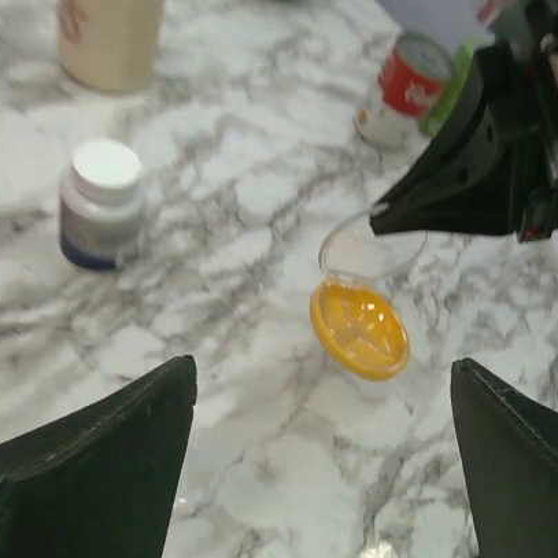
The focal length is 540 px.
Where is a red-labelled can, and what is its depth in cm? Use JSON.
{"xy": [416, 73], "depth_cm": 50.9}
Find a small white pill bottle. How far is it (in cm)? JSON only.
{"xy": [102, 189], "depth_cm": 31.0}
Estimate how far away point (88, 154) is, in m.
0.314
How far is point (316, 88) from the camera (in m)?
0.591
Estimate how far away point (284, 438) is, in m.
0.369
